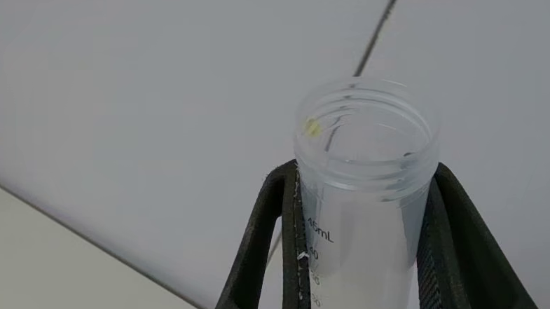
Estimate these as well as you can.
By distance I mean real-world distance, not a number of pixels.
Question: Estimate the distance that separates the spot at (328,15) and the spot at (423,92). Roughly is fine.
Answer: 84 mm

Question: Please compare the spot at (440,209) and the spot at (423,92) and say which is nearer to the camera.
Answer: the spot at (440,209)

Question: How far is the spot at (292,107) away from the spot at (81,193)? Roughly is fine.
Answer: 272 mm

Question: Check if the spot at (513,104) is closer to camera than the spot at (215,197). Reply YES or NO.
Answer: YES

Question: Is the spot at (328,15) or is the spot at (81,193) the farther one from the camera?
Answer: the spot at (81,193)

